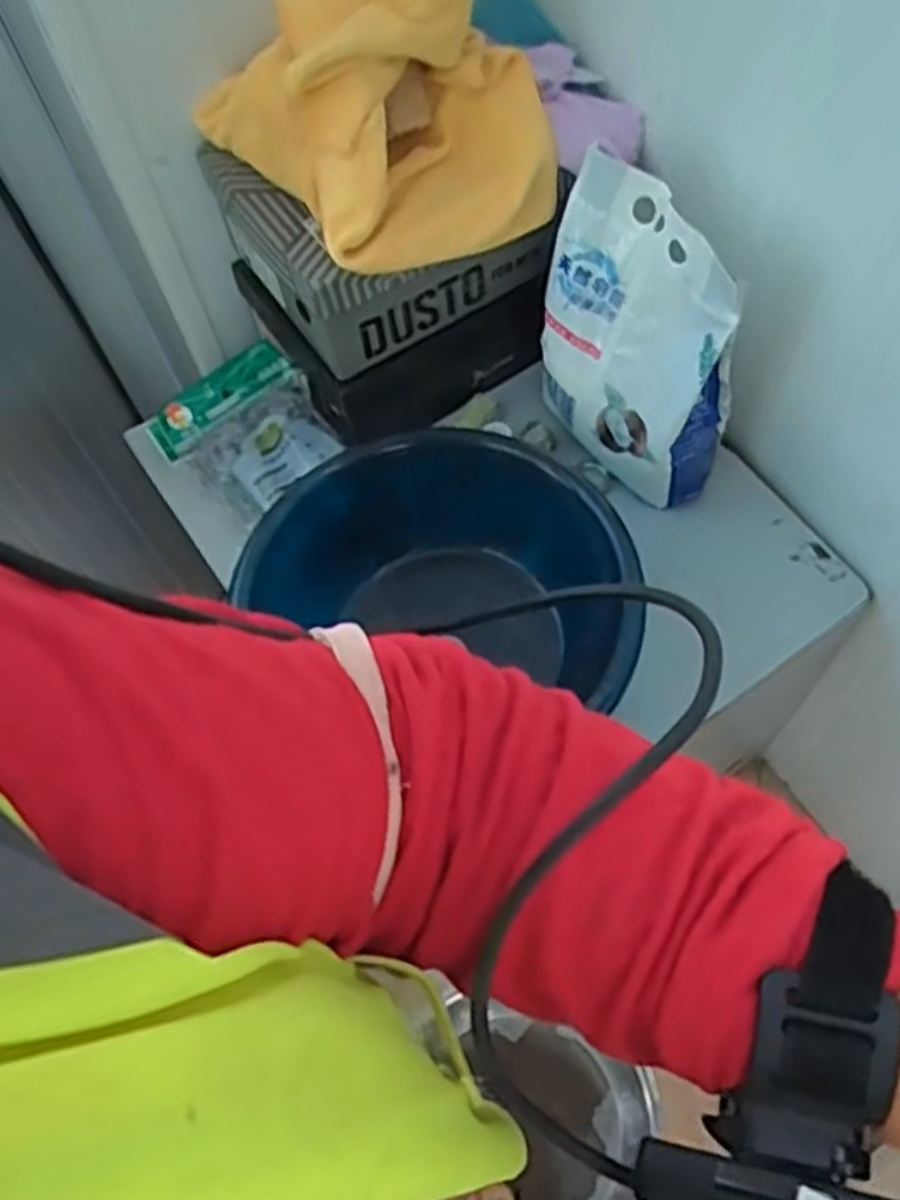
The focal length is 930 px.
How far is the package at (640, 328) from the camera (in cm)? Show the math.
Edges: (660, 180), (620, 482)
Actual span ≈ 27.2 cm
Span in pixels = √((660 - 620)² + (482 - 180)²) = 305 px
Distance from the camera = focal length × actual span / span in pixels = 930 × 27.2 / 305 = 82.9 cm
